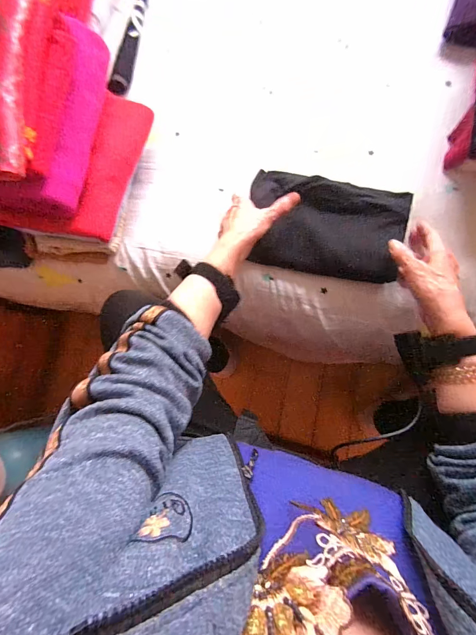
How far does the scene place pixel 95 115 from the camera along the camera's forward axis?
498 millimetres

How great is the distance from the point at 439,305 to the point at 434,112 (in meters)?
0.374

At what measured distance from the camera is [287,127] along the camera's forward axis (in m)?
0.573

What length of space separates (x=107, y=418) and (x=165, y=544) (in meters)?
0.110

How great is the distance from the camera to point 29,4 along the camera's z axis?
38.4 centimetres

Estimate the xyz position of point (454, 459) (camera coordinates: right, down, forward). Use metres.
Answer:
(0.234, 0.153, 0.342)

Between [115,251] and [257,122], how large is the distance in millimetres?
349

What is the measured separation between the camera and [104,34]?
23.07 inches

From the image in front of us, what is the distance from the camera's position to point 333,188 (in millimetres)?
489

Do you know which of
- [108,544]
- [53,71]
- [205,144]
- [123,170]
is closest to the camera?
[108,544]

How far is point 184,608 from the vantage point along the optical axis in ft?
0.454

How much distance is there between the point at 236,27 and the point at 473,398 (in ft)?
2.616

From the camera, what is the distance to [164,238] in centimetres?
55.8

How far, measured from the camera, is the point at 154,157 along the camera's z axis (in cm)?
59.0

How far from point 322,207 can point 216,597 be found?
485mm

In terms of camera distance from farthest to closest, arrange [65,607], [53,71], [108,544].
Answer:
[53,71], [108,544], [65,607]

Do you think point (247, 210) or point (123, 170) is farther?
point (123, 170)

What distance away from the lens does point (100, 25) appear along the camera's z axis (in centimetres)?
57.7

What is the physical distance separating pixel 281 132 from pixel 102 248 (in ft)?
1.251

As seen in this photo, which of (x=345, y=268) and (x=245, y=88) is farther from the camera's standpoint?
(x=245, y=88)

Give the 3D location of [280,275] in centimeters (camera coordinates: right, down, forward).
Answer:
(7.0, -6.8, 51.5)

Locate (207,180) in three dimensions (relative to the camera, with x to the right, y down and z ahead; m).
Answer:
(-0.055, -0.248, 0.572)
